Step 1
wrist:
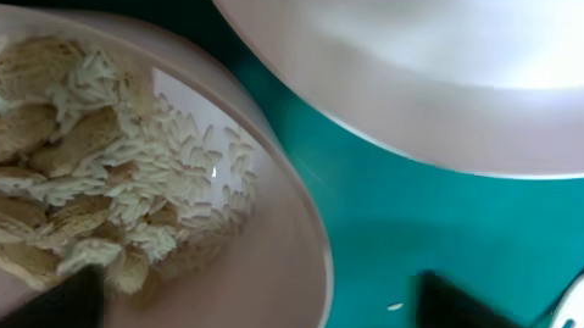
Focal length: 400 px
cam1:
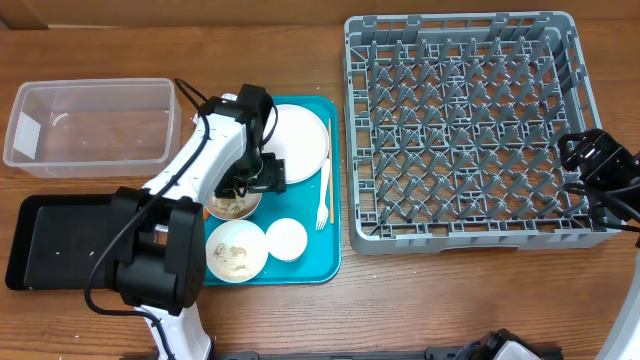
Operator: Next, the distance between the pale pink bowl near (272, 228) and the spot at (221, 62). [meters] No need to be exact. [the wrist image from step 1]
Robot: 0.05 m
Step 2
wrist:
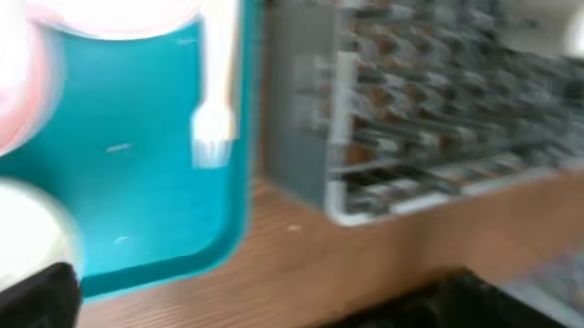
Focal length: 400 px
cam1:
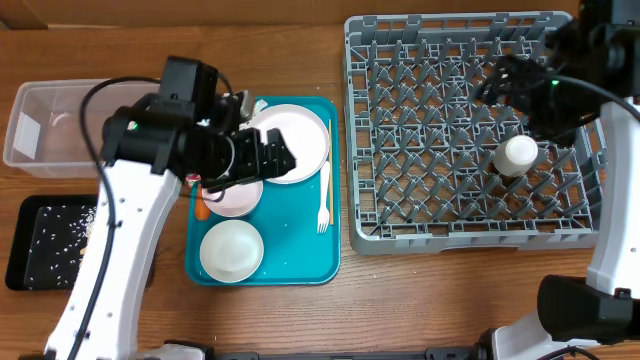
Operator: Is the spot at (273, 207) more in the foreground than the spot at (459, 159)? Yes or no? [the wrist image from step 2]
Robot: yes
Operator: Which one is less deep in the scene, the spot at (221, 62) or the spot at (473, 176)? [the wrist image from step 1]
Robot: the spot at (221, 62)
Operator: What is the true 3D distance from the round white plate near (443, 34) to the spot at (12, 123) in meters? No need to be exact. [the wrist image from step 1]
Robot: 0.11 m
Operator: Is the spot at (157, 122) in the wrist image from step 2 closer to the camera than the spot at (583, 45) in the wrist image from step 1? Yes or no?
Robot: no
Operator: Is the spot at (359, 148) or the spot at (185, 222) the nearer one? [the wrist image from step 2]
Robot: the spot at (185, 222)
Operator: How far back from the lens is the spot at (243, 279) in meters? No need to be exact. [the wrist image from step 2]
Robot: 0.40 m
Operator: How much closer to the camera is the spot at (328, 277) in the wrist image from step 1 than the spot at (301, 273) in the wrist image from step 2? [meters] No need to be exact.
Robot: 0.36 m
